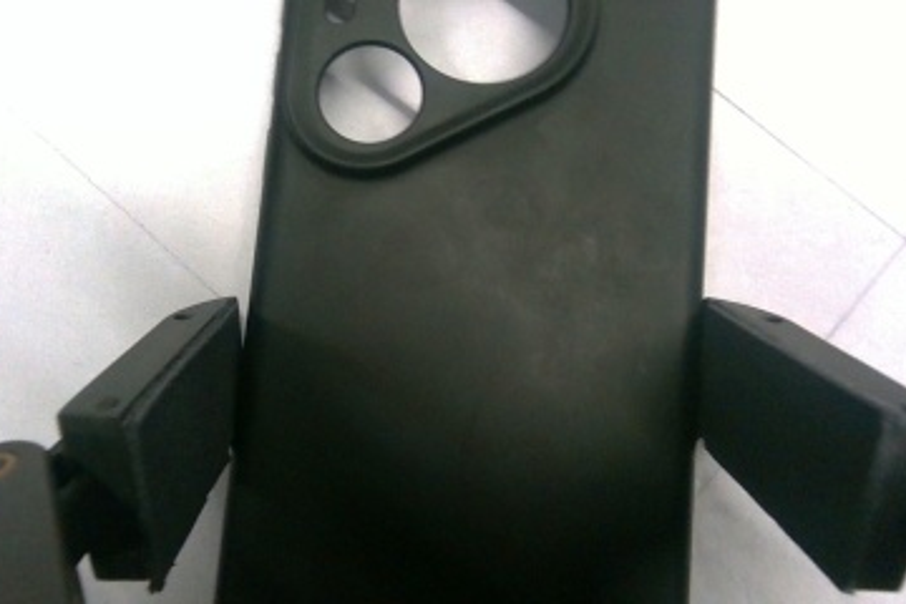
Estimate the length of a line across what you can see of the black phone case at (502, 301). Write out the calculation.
Physical size ≈ 6.9 cm
Edge pixels: (253, 290), (696, 311)
Size in pixels = √((696 - 253)² + (311 - 290)²) = 443 px
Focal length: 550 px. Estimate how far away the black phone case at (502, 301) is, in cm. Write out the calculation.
Depth = focal length · physical size / size in pixels = 550 · 6.9 / 443 = 8.6 cm
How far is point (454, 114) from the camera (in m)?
0.09
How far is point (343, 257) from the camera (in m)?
0.09
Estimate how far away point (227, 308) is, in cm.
8.3
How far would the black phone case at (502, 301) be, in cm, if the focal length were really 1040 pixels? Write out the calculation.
Depth = focal length · physical size / size in pixels = 1040 · 6.9 / 443 = 16.2 cm
